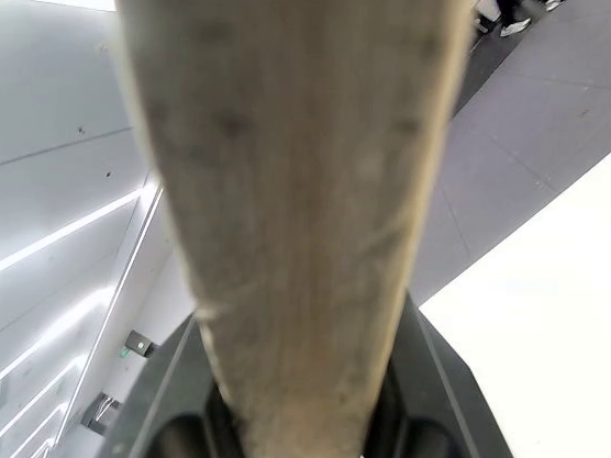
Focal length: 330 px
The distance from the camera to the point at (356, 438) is 6 cm.
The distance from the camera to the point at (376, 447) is 6 cm.
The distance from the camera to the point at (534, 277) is 31 cm.
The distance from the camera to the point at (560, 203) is 34 cm.
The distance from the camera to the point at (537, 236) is 34 cm.
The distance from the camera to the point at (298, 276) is 5 cm.
